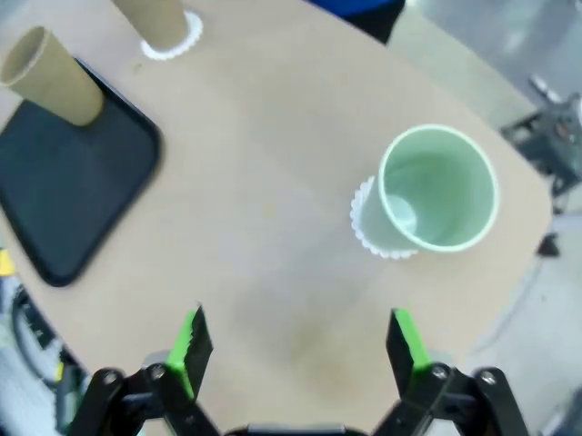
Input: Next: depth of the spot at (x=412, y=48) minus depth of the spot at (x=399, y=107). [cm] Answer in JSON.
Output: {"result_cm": 98.3}
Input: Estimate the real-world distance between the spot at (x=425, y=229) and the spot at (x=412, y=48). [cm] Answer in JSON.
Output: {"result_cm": 141.5}
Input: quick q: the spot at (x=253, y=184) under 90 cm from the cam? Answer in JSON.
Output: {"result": true}
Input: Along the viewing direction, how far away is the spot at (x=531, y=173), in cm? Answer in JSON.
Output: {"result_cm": 35.9}
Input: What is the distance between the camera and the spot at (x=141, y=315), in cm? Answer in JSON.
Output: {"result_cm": 36.1}
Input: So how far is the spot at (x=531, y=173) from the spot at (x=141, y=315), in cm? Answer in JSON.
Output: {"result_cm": 53.1}
